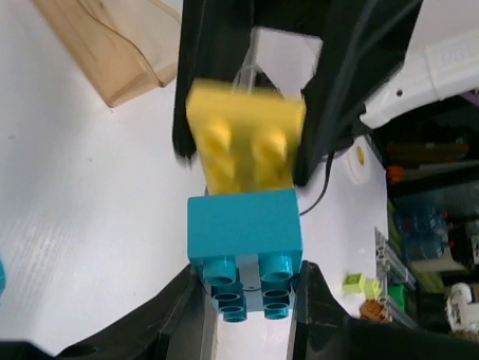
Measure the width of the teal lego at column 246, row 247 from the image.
1.3 inches or so.

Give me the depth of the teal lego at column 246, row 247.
The depth is 4.6 inches.

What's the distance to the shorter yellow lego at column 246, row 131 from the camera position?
Roughly 4.6 inches.

